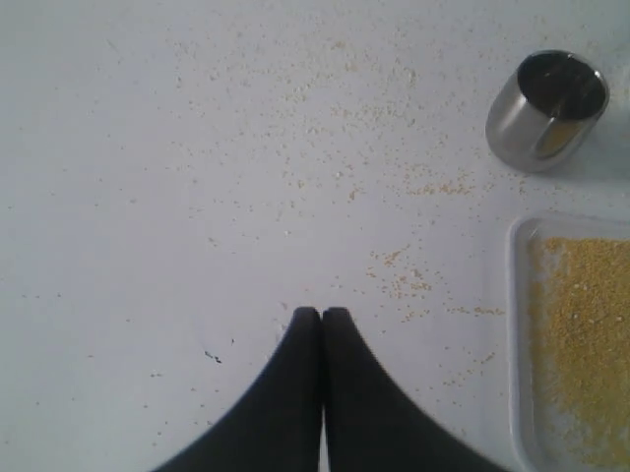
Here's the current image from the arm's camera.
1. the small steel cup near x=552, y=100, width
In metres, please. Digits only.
0.070
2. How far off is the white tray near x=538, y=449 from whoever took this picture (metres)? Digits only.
0.319
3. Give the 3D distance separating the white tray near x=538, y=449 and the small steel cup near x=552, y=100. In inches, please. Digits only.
9.6
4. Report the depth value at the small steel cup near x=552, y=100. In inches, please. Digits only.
14.3
